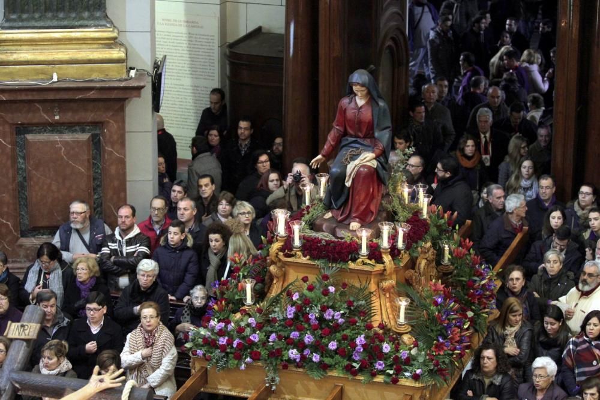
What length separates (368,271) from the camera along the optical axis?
11547mm

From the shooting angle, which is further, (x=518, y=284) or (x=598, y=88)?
(x=598, y=88)

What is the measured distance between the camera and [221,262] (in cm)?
1316

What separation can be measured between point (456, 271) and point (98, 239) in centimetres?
363

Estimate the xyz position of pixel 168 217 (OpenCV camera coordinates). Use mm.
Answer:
(-1352, 186, 14273)

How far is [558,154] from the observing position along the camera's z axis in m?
15.2

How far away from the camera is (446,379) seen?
11.2 meters

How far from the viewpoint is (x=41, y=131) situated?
14312mm

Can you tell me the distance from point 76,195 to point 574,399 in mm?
6033

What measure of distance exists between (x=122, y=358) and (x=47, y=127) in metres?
3.54

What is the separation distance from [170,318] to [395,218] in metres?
2.32

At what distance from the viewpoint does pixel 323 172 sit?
15.5 meters

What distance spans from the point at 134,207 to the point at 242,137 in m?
2.58

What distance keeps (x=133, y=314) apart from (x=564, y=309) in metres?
3.89

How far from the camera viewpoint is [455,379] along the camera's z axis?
38.3ft

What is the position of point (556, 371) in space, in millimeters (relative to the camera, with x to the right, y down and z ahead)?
(2116, 1416, 11414)

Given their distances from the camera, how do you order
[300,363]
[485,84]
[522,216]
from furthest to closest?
[485,84] > [522,216] > [300,363]

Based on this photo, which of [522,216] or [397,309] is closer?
[397,309]

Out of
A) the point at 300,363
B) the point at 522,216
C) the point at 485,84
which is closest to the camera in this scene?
the point at 300,363

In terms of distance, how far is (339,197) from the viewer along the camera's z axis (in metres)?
12.0

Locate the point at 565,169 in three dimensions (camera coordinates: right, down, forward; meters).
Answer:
(2.90, -0.33, 15.12)

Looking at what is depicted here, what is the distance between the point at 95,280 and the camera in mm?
13062

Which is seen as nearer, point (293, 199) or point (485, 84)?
point (293, 199)
